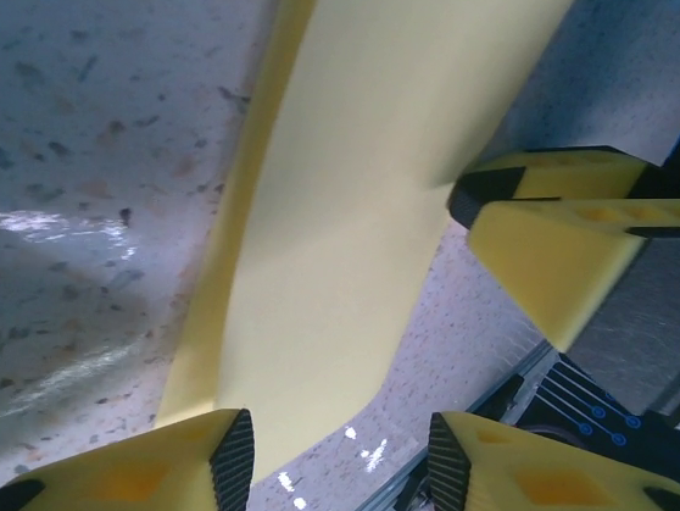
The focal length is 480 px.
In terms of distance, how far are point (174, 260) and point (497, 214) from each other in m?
0.09

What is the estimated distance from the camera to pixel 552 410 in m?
0.69

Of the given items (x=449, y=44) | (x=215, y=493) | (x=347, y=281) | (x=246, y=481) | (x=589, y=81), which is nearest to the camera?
(x=215, y=493)

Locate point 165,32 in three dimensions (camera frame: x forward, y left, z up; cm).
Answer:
(6.5, 2.4, 3.1)

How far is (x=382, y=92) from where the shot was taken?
10.4 cm

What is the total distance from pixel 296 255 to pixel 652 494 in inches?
3.10

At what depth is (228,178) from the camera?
0.09 m

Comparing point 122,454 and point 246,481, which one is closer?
point 122,454

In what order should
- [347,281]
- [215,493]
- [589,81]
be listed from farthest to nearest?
[589,81] > [347,281] > [215,493]

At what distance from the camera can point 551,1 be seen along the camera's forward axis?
137 millimetres

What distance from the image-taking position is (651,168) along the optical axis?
0.16 meters

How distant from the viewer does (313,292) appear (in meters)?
0.13

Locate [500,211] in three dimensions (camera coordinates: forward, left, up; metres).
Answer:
(0.129, -0.043, 0.012)

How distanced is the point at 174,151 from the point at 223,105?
0.01 metres

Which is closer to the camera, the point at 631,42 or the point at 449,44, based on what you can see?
the point at 449,44

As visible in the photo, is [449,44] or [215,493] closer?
[215,493]

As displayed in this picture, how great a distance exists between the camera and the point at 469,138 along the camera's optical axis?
0.14m

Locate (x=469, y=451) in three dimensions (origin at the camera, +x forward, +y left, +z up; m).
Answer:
(0.070, -0.019, -0.029)

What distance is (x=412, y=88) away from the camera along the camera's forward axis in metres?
0.11

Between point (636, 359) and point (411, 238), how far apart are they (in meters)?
0.07

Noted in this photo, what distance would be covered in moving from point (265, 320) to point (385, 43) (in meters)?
0.07

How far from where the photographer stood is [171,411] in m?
0.11

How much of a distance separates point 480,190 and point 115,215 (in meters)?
0.12
